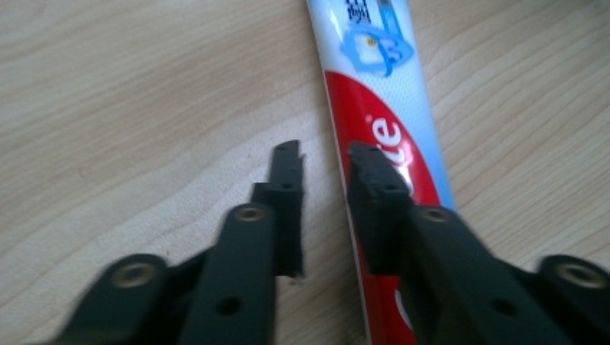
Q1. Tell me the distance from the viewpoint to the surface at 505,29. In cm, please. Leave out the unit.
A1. 17.0

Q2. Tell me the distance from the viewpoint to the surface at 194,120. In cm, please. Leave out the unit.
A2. 13.8

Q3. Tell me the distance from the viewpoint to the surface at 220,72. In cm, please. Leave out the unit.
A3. 14.5

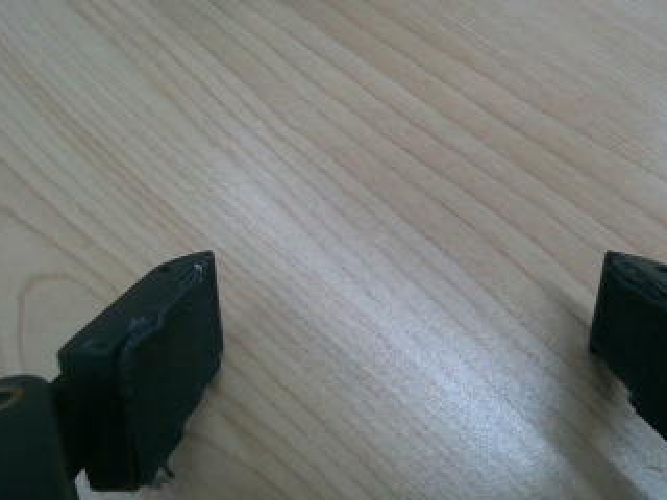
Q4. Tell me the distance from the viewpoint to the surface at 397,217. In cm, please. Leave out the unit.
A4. 11.6

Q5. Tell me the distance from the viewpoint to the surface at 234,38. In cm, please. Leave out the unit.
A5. 15.4

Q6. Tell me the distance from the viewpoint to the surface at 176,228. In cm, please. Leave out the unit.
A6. 11.9

